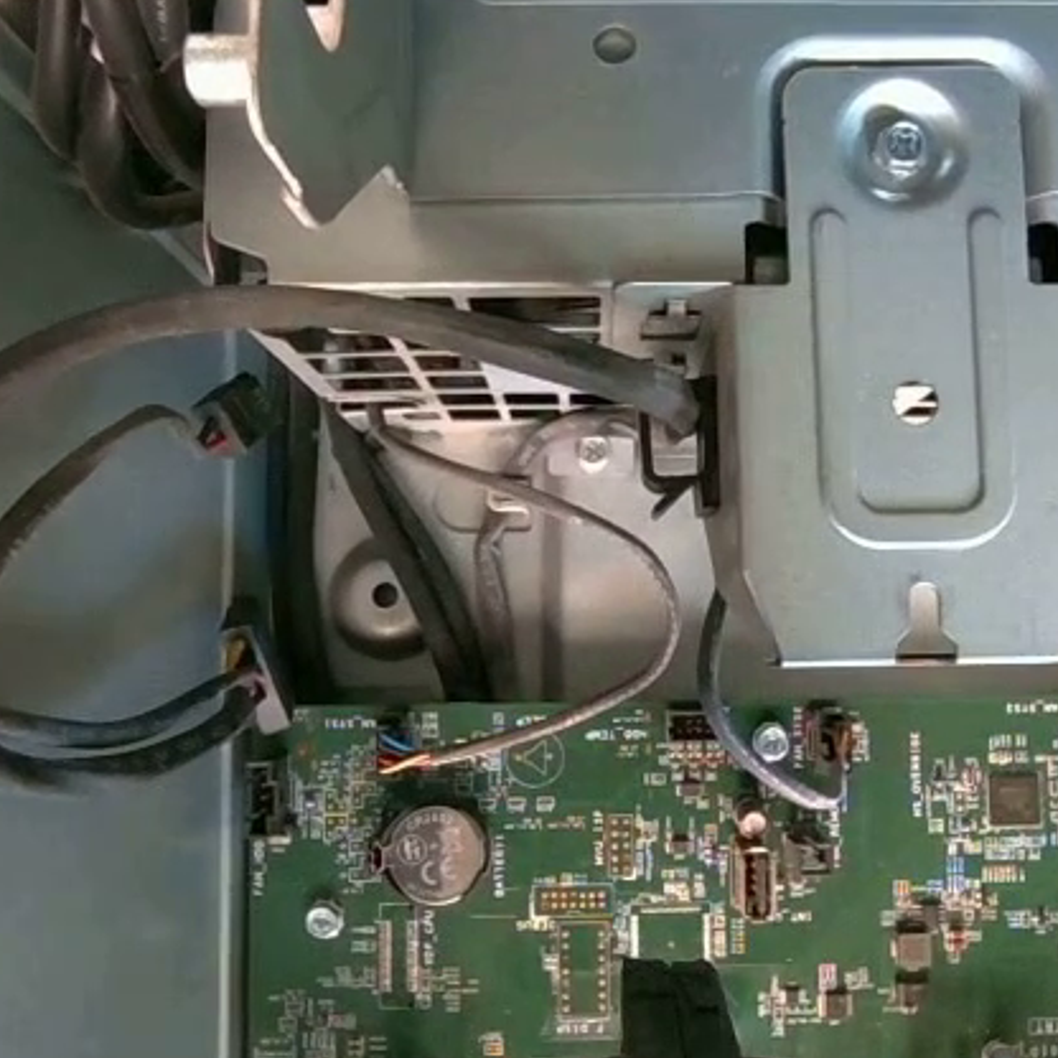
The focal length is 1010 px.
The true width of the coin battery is 2.1 cm.
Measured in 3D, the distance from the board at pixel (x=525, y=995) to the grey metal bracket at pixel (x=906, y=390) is 14.7 cm.
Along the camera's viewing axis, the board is 21.0 cm out.
